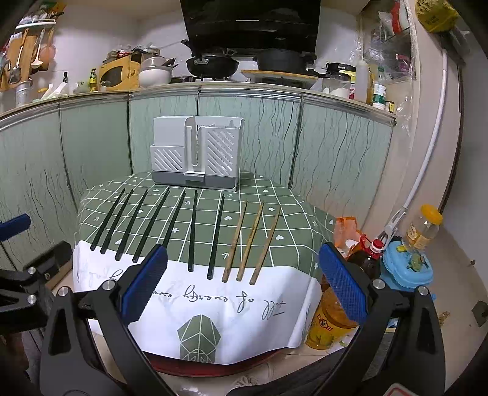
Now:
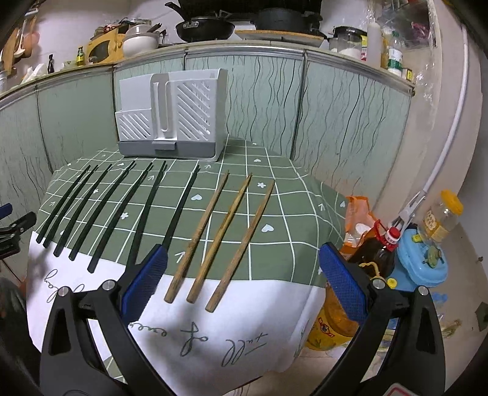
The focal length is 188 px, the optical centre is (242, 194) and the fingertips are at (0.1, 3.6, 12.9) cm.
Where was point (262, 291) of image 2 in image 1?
[281, 272]
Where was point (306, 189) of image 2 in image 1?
[304, 211]
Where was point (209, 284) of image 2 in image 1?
[247, 270]
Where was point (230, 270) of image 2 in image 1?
[260, 262]
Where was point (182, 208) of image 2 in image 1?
[219, 225]
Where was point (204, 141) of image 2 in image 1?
[226, 176]
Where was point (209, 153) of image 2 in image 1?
[230, 185]
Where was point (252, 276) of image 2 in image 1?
[274, 264]
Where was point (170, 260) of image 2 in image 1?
[219, 258]
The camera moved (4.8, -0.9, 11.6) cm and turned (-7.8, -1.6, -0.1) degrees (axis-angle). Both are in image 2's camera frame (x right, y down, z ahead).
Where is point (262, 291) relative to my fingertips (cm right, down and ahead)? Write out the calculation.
Match in image 1: (281, 272)
Lens distortion: noticeable, but triangulation still works here
Without the rotation = (281, 272) rotated by (7.8, 1.6, 0.1) degrees = (285, 244)
Shift in y = 244 − 291 = -47 px
Pixels from centre = 244 − 194 = 50 px
Depth = (focal length × move down − pixels from centre × move ahead) / shift = (188 × (-0.9) − 50 × 11.6) / (-47) = (-169.2 − 580) / (-47) = -749.2 / (-47) = 15.9 cm
Right of the camera ≈ 1.9 cm
Down from the camera ≈ 9.0 cm
Offset = (right, down, depth) − fingertips = (1.9, 9.0, 15.9) − (0.1, 3.6, 12.9) = (1.8, 5.4, 3.0) cm
Would closing now pinch that exact spot? no
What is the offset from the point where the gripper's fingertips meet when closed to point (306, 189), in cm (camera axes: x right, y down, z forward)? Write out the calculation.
Match in image 1: (304, 211)
Lens distortion: small
Without the rotation = (304, 211) rotated by (7.8, 1.6, 0.1) degrees = (310, 186)
Shift in x = 310 − 306 = 4 px, too small to triangulate
Depth by eye ≈ 29.5 cm
Right of the camera ≈ 10.6 cm
Down from the camera ≈ -0.9 cm
Offset = (right, down, depth) − fingertips = (10.6, -0.9, 29.5) − (0.1, 3.6, 12.9) = (10.5, -4.5, 16.6) cm
Would closing now pinch that exact spot? no
